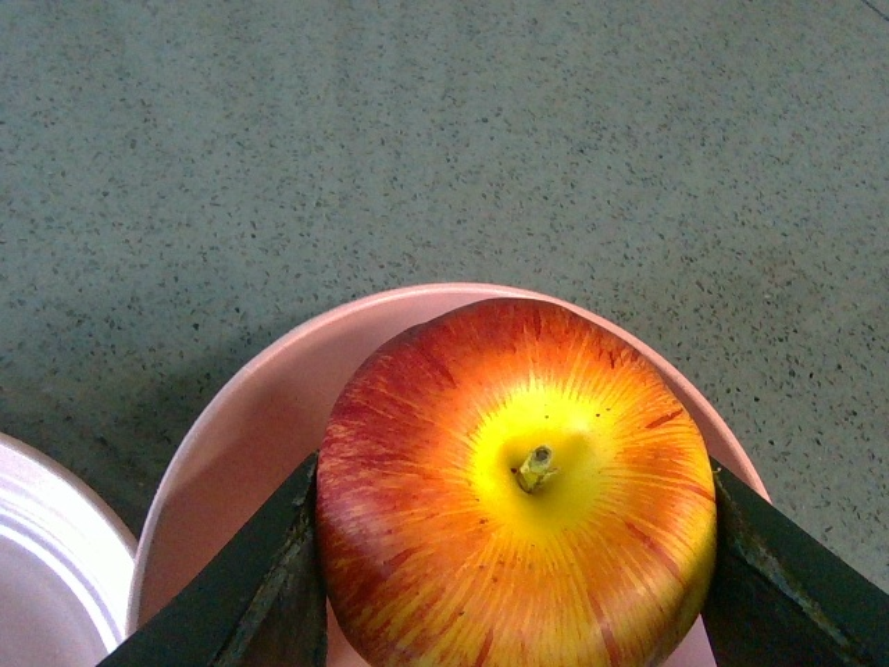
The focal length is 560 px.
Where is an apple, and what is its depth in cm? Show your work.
Location: (517, 500)
Edge pixels: (317, 482), (711, 482)
Size in pixels = 711 - 317 = 394 px
Physical size ≈ 5.9 cm
Distance = focal length * physical size / size in pixels = 560 * 5.9 / 394 = 8.4 cm
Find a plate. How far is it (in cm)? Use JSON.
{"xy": [65, 548], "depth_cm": 13.1}
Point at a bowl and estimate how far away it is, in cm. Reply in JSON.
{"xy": [260, 424], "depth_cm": 12.2}
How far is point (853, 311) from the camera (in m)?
0.231
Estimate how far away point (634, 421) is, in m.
0.086
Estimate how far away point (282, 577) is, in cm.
7.1
